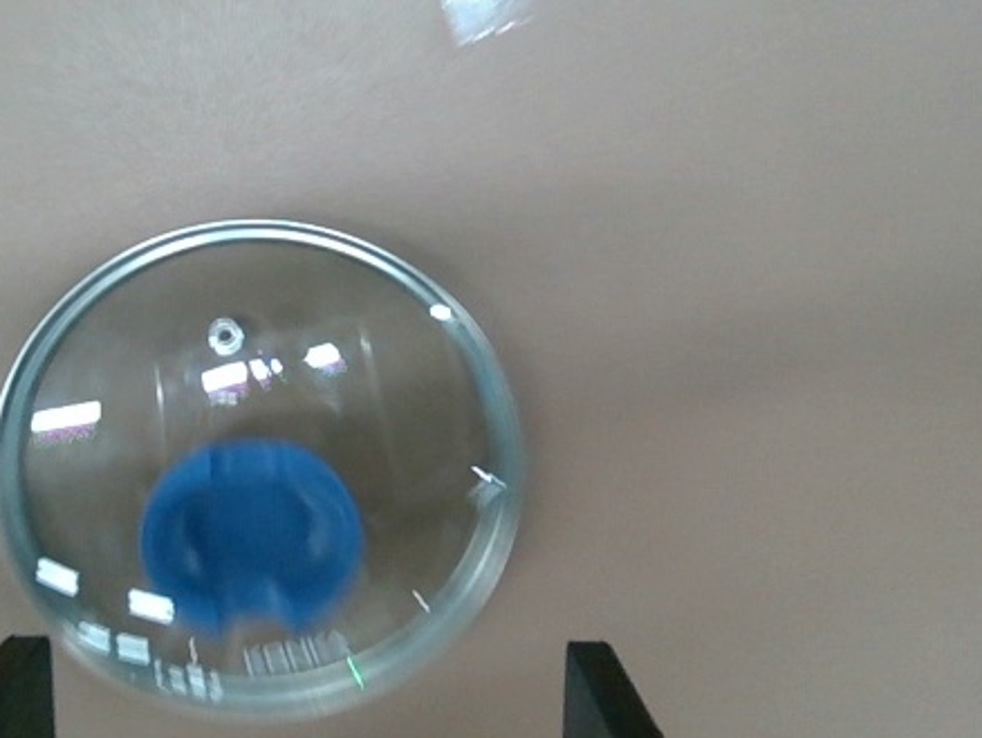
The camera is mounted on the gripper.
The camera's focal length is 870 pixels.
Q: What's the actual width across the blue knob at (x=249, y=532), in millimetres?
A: About 60 mm.
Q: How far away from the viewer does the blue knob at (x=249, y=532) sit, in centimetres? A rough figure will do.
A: The depth is 23 cm.
